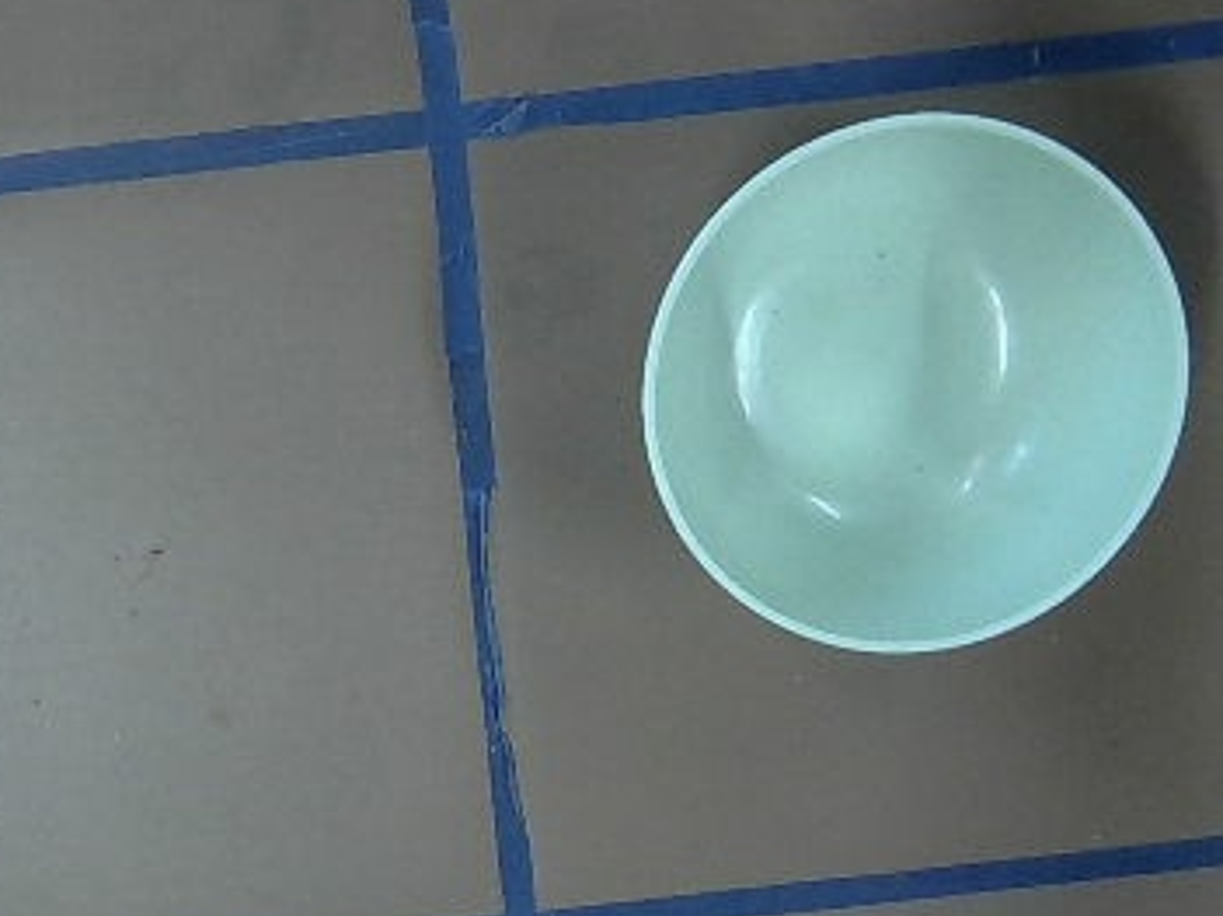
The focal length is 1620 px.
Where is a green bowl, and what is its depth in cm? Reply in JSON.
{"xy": [918, 360], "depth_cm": 44.8}
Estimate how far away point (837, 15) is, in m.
0.431
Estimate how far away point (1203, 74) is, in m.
0.436
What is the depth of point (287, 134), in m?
0.434
